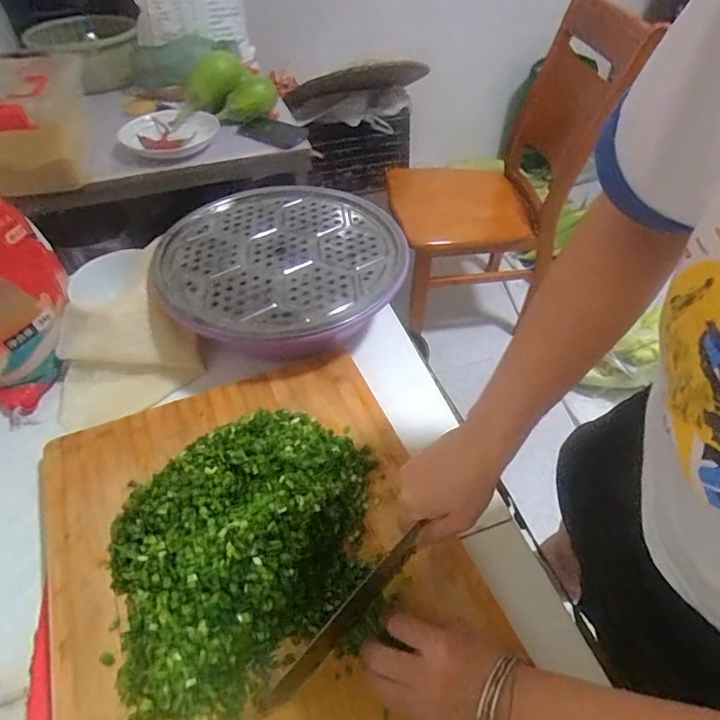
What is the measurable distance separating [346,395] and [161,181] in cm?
68.6

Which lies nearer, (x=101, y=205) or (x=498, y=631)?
(x=498, y=631)

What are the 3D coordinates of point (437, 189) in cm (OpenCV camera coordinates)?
(24.2, -53.4, 153.5)

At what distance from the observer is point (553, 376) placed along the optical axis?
374 millimetres

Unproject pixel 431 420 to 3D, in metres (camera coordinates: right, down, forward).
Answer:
(0.097, 0.083, 0.664)

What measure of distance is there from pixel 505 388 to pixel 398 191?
1.283 metres

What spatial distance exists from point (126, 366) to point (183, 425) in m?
0.134

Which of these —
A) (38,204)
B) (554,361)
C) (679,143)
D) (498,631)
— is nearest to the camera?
(679,143)

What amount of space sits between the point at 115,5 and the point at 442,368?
1.604 metres

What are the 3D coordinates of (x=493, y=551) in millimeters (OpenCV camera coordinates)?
(159, 229, 584)

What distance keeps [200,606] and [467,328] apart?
1450mm

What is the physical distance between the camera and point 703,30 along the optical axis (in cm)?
24.2

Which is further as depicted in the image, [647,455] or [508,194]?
[508,194]

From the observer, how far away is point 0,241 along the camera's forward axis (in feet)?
1.827

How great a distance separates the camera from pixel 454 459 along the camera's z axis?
400 mm

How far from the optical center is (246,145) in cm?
104.1

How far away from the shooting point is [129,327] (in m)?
0.643

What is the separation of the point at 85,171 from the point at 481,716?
41.95 inches

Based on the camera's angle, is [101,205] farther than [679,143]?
Yes

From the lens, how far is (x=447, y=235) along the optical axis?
1.395 m

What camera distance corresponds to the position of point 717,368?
263mm

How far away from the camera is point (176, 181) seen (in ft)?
3.308

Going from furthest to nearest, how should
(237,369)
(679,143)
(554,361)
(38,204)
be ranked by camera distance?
1. (38,204)
2. (237,369)
3. (554,361)
4. (679,143)
